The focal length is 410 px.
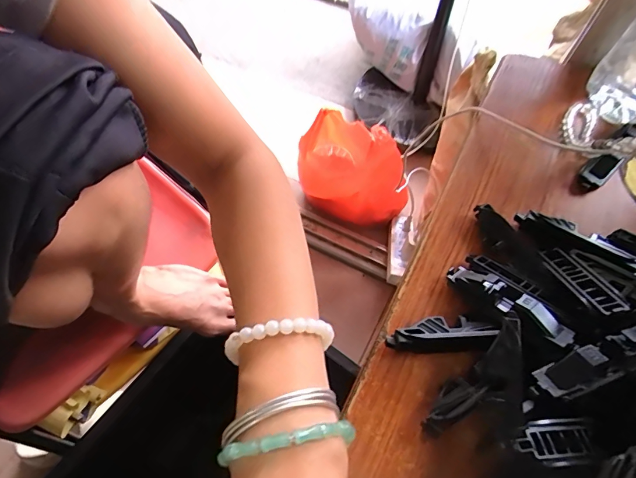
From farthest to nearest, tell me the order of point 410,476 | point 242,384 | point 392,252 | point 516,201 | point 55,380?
point 392,252 > point 55,380 > point 516,201 > point 410,476 > point 242,384

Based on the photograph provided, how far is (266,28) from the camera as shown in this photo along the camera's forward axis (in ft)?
5.214

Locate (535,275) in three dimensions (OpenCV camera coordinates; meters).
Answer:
(0.142, 0.024, 0.277)

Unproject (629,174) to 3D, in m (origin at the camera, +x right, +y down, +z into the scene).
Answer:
(0.252, -0.053, 0.348)

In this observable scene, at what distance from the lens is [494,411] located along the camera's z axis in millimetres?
232

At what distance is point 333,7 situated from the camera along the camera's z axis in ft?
4.422

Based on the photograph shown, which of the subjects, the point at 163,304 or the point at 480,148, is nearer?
the point at 480,148

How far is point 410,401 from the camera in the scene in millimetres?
253

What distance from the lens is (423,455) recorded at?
0.782 feet

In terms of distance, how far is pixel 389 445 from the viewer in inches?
9.46

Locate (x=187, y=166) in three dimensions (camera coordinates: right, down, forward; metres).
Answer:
(-0.086, -0.048, 0.264)

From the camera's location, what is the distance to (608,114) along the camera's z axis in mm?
372

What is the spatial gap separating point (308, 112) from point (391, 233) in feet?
1.680

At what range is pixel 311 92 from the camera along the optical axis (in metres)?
1.237

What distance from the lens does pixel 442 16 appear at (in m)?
0.975

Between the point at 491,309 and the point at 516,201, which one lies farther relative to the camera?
the point at 516,201

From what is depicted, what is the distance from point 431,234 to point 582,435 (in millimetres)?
149

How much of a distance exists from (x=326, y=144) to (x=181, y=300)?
0.620 meters

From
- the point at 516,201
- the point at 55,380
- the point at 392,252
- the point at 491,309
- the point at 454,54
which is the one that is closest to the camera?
the point at 491,309

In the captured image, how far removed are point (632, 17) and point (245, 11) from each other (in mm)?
1569

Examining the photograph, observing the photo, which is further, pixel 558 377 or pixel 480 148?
pixel 480 148

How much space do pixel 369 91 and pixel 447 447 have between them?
1.080 m

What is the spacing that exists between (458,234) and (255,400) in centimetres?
19.5
